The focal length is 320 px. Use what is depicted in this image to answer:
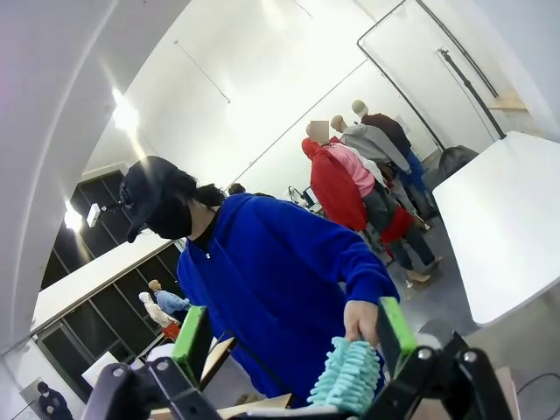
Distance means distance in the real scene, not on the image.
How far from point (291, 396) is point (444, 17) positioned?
3.704 meters

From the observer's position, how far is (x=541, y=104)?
94.8 centimetres

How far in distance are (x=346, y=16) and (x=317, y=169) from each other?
2.259 m

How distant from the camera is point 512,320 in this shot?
1300 mm

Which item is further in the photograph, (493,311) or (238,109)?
(238,109)

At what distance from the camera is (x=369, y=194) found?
2.384m

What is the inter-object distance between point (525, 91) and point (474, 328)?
1294 mm

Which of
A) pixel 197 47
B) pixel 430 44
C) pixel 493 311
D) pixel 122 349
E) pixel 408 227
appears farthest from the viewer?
pixel 122 349

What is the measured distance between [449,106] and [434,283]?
211.5cm

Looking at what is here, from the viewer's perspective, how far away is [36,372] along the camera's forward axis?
4082 millimetres

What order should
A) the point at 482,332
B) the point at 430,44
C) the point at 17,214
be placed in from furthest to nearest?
1. the point at 430,44
2. the point at 17,214
3. the point at 482,332

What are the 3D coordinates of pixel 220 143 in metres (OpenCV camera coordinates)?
(-0.903, -1.115, 4.561)

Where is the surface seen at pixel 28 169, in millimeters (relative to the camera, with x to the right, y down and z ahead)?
(-1524, -294, 1457)

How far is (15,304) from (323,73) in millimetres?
4506

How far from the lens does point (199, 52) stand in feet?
13.192

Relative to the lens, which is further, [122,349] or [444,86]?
[122,349]

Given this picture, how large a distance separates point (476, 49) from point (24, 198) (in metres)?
4.269

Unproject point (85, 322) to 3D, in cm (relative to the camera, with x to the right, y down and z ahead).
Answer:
(-414.1, 221.8, 554.4)

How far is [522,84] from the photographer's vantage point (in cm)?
100.8

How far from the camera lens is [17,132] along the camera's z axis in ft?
3.946

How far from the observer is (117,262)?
6.085 metres

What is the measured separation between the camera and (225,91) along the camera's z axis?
4177mm
